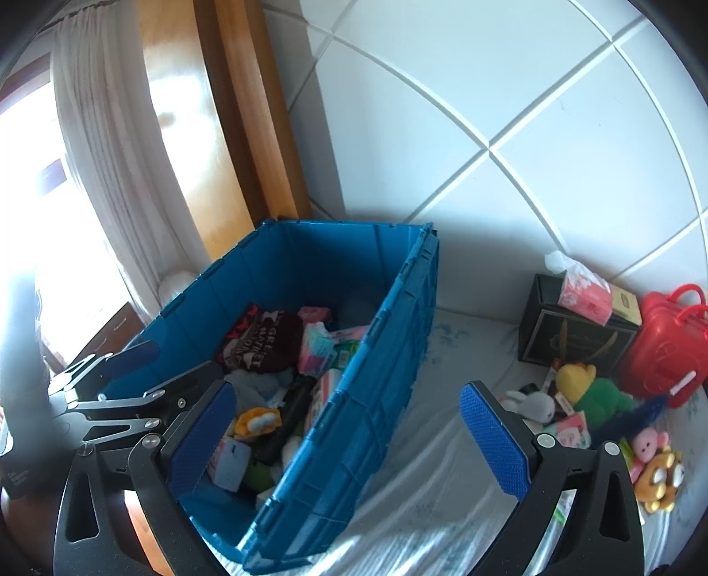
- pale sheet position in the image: (x=443, y=465)
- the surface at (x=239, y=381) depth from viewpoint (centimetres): 43.9
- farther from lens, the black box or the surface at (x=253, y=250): surface at (x=253, y=250)
